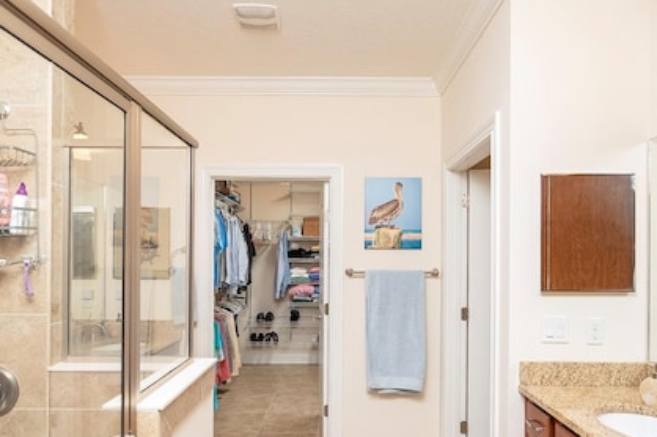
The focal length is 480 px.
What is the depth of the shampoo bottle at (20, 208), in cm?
143.8
